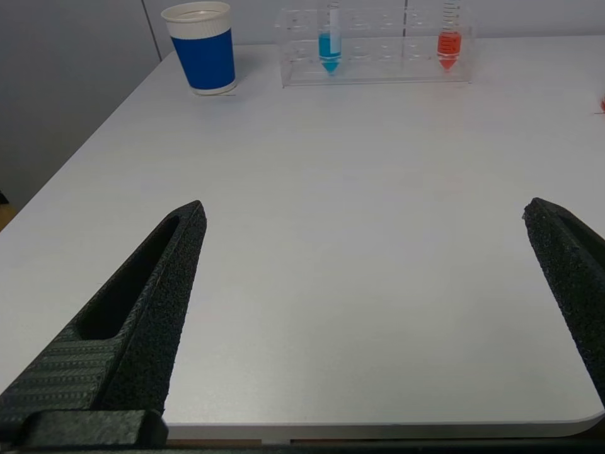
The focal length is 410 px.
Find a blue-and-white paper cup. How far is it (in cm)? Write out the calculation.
Position in the image: (198, 21)
Edge pixels: (176, 50), (232, 46)
Size in the image = √((232 − 176)² + (50 − 46)²) = 56 px
True size ≈ 6.4 cm
Depth = focal length × true size ÷ size in the image = 410 × 6.4 ÷ 56 = 46.9 cm
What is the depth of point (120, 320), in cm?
8.1
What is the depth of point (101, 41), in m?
0.673
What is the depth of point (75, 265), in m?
0.296
